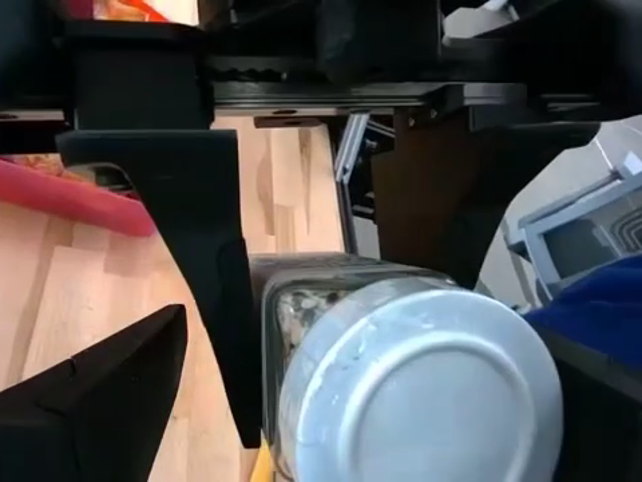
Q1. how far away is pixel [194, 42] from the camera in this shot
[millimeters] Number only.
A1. 80

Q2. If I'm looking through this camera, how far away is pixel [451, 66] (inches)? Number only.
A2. 4.1

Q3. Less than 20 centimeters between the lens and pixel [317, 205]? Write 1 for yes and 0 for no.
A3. 0

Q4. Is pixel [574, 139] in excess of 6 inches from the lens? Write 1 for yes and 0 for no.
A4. 0

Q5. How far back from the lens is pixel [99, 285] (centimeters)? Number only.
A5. 37.0

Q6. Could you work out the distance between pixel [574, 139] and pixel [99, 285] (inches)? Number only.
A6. 14.7

